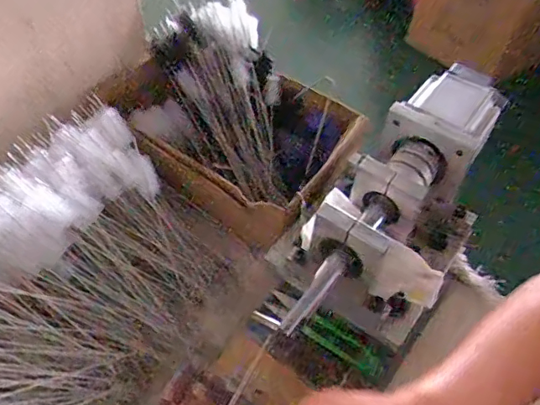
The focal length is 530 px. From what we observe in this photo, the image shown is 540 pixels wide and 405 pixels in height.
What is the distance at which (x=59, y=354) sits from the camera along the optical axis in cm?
43.8

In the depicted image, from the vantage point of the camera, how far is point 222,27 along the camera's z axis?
25.47 inches

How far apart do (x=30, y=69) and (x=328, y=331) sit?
1.310ft

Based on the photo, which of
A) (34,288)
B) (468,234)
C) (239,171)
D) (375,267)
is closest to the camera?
(34,288)

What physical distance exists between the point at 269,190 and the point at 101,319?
235mm

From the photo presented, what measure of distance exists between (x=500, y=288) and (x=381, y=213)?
0.202m

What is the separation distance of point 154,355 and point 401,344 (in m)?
0.226

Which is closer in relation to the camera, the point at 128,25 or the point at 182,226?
the point at 182,226

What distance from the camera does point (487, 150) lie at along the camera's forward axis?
47.3cm

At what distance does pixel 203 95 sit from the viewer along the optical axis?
64.4cm

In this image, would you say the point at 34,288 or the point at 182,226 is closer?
the point at 34,288

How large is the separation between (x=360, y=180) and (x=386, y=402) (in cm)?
19.4

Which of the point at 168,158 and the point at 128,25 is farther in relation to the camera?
the point at 128,25

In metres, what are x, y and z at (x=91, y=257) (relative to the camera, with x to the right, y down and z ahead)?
(-0.163, 0.051, 0.482)

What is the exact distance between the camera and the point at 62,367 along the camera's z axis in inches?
17.13

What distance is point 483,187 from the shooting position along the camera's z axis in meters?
0.505

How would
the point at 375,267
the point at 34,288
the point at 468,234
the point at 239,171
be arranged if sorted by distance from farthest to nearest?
the point at 239,171 → the point at 468,234 → the point at 375,267 → the point at 34,288

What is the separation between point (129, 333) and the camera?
48.8 cm

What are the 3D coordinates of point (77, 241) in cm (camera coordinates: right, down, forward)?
(-17.3, 3.5, 47.3)

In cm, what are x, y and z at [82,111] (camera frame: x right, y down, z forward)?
(-20.7, -10.1, 58.2)

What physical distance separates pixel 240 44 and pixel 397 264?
339 mm

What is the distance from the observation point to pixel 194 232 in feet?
1.811

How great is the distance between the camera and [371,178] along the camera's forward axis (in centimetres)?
45.9
